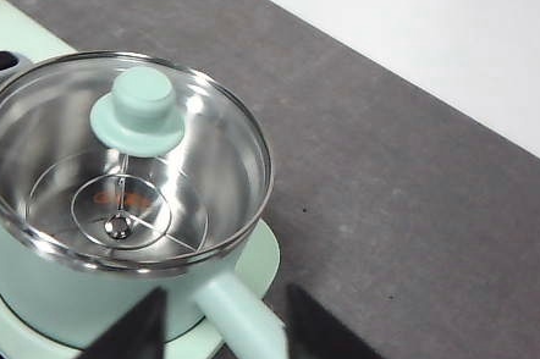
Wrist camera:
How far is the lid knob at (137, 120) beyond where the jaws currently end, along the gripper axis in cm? Something like 15.8 centimetres.
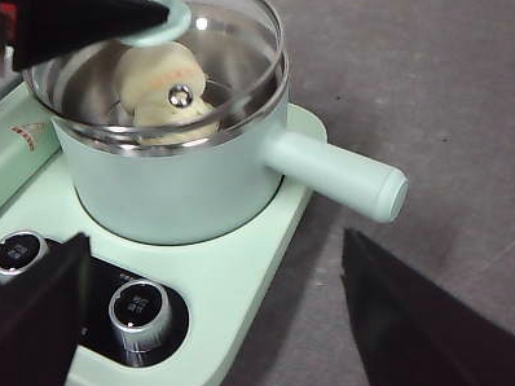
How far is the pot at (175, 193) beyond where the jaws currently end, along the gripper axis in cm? Something like 19.5 centimetres.
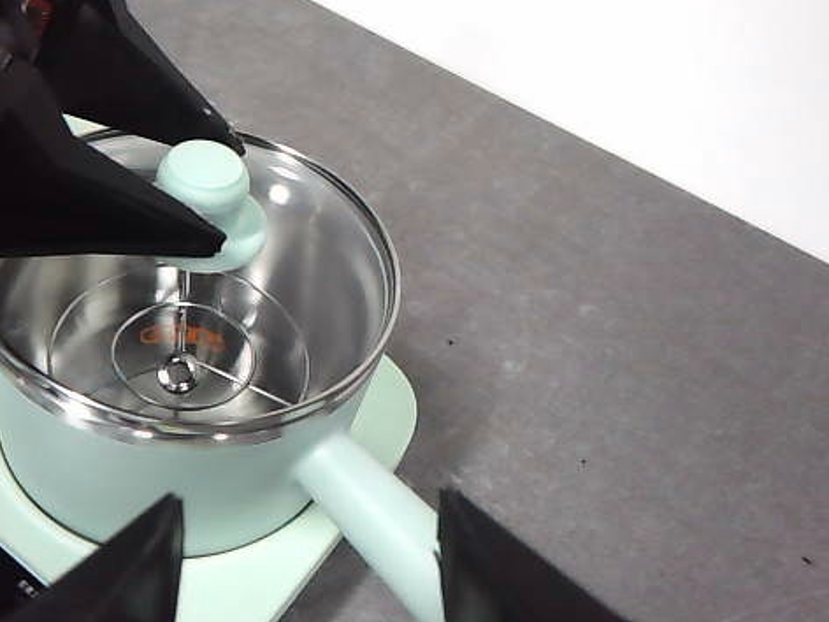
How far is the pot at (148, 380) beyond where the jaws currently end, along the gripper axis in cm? Something like 20.5 centimetres.
